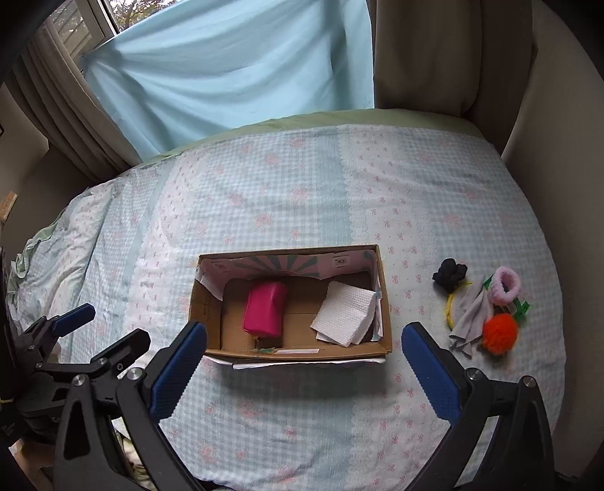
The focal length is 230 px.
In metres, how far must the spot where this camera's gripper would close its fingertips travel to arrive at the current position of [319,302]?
0.301

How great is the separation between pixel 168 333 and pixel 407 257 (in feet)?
1.802

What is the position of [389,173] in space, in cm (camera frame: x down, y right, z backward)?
(-21.1, 21.2, -51.6)

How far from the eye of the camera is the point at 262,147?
2.090 feet

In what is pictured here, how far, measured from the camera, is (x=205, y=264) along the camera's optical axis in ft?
1.328

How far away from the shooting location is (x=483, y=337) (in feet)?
1.007

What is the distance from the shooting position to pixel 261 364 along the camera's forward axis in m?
0.307

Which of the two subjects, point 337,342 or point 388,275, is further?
point 388,275

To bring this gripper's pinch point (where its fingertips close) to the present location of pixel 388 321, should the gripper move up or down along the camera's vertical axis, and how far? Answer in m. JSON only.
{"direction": "down", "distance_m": 0.050}

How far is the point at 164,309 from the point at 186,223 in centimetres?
24.0

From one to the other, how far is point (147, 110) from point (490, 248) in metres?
1.438

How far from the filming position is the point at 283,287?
41.6 cm

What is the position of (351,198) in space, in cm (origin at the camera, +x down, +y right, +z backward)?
(-13.6, 11.0, -50.7)

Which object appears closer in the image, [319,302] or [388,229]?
[319,302]

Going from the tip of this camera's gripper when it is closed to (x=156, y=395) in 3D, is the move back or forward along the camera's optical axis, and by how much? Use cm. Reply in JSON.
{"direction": "back", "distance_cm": 6.8}

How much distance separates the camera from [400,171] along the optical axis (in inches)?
20.15

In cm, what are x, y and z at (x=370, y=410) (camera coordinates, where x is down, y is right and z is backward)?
(25.9, 11.6, -32.3)

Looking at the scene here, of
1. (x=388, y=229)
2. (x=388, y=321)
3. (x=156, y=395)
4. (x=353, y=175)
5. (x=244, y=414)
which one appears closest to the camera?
(x=156, y=395)

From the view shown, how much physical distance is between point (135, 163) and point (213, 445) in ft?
4.101

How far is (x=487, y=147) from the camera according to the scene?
49.2 centimetres

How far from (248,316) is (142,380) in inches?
13.26

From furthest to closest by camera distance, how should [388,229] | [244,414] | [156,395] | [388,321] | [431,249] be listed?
[388,229] → [431,249] → [244,414] → [388,321] → [156,395]

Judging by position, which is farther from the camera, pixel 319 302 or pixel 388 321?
pixel 319 302

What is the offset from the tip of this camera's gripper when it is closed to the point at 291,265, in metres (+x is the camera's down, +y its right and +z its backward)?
(-0.025, -0.020, -0.279)

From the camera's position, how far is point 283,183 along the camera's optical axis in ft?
1.855

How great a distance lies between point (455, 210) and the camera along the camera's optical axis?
440 mm

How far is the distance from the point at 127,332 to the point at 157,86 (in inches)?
40.01
